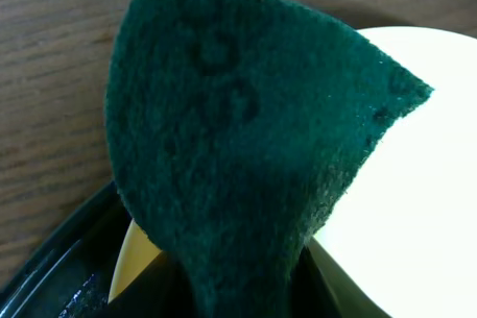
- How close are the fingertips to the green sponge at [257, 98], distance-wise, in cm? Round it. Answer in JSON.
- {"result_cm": 5}
